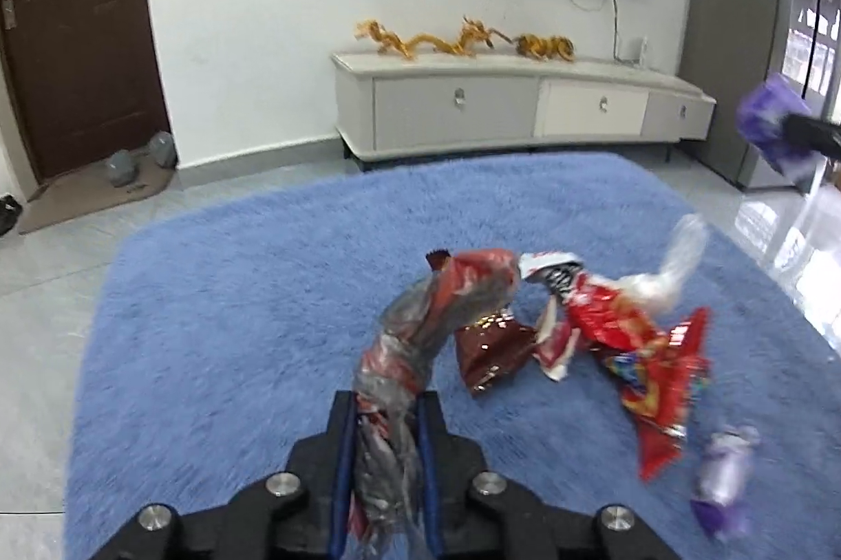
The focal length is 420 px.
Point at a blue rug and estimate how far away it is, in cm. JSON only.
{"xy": [228, 311], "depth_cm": 26.6}
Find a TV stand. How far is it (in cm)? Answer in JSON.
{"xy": [523, 104], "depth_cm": 127.0}
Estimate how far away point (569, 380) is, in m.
0.22
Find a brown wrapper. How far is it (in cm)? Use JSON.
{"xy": [488, 355], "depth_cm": 21.2}
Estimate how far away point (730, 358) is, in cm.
22.3
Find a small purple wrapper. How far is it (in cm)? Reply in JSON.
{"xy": [723, 477], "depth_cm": 14.2}
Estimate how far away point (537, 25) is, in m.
1.35
